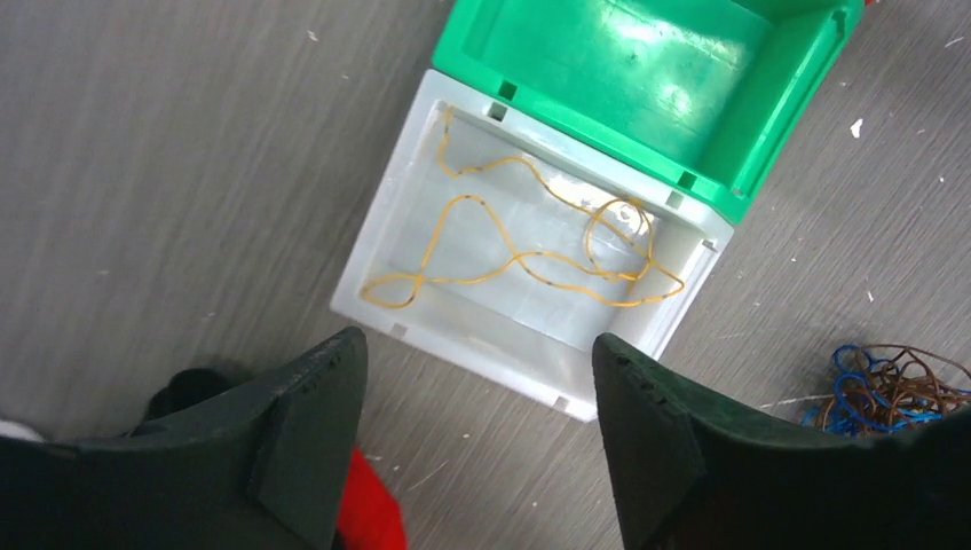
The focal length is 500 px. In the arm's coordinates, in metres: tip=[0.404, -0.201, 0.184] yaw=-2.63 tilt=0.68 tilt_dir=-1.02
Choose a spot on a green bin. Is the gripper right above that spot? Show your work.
Green bin: at (676, 80)
Where the gripper would land: (489, 255)
Gap right in the picture ≈ 0.107 m
Gap up in the picture ≈ 0.103 m
Picture right, in the arm's axes = (cos(yaw), sin(yaw)) = (cos(-2.63), sin(-2.63)) = (-0.872, -0.490)
Picture up, in the arm's axes = (-sin(yaw), cos(yaw)) = (0.490, -0.872)
Move = gap right · picture right + gap up · picture up = 0.107 · (-0.872, -0.490) + 0.103 · (0.490, -0.872) = (-0.043, -0.142) m
New position = tip + move = (0.404, -0.201) + (-0.043, -0.142) = (0.361, -0.343) m
Distance to move = √((-0.043)² + (-0.142)²) = 0.148 m
Lined up (within 0.02 m)? 0.148 ≥ 0.02, so no
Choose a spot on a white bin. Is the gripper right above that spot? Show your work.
White bin: at (514, 327)
Where the gripper would land: (489, 255)
Gap right in the picture ≈ 0.016 m
Gap up in the picture ≈ -0.046 m
Picture right, in the arm's axes = (cos(yaw), sin(yaw)) = (cos(-2.63), sin(-2.63)) = (-0.872, -0.490)
Picture up, in the arm's axes = (-sin(yaw), cos(yaw)) = (0.490, -0.872)
Move = gap right · picture right + gap up · picture up = 0.016 · (-0.872, -0.490) + (-0.046) · (0.490, -0.872) = (-0.036, 0.032) m
New position = tip + move = (0.404, -0.201) + (-0.036, 0.032) = (0.368, -0.169) m
Distance to move = √((-0.036)² + 0.032²) = 0.048 m
Lined up (within 0.02 m)? 0.048 ≥ 0.02, so no
